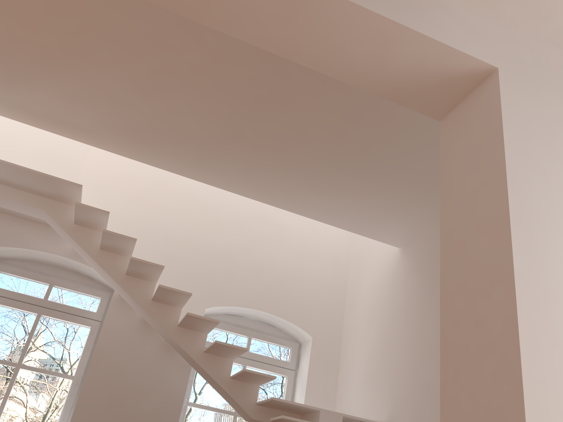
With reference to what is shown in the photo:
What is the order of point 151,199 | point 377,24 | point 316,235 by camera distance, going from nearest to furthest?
point 377,24, point 151,199, point 316,235

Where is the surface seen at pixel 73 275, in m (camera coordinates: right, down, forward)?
(-2.29, 0.72, 5.66)

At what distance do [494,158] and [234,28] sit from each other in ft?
4.94

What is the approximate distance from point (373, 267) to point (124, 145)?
3.07 metres

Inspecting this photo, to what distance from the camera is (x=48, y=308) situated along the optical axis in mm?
5420

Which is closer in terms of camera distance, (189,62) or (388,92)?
(388,92)

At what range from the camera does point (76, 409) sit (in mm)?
4818

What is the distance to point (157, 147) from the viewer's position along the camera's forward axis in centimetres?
455

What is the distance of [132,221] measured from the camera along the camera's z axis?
581 centimetres

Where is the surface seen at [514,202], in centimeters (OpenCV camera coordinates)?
(105, -4, 232)

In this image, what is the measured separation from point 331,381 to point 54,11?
15.0ft

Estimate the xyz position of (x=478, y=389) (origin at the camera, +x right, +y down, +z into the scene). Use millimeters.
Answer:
(811, 736, 2112)

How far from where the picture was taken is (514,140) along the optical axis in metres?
2.51

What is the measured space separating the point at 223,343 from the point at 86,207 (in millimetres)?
1700

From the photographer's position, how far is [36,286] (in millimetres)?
7122

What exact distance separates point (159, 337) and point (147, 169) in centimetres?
201

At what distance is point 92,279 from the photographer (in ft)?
18.8

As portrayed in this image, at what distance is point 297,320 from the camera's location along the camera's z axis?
6.02 meters

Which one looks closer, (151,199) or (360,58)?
(360,58)

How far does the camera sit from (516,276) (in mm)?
2127

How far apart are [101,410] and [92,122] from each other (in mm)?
2709

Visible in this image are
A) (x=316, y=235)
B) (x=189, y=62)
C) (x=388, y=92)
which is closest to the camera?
(x=388, y=92)
